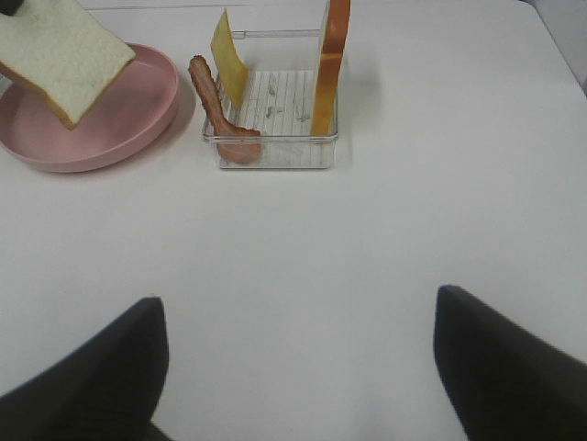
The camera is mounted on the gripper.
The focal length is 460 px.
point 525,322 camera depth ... 35.4 cm
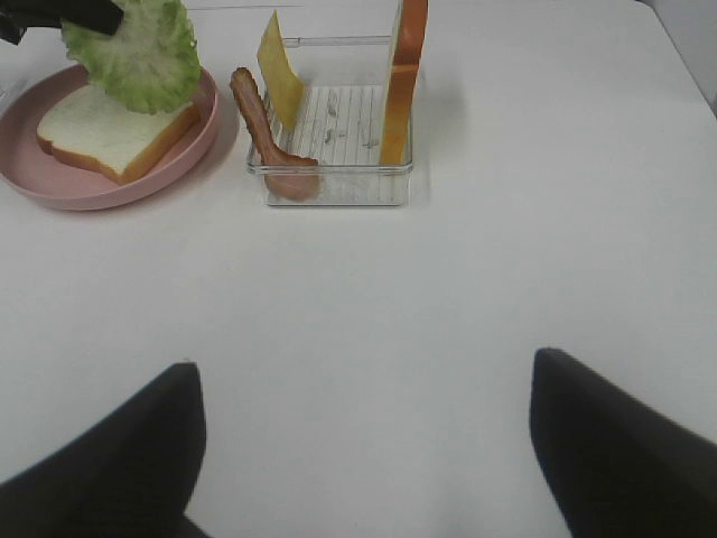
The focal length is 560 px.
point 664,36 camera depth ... 60.1 cm
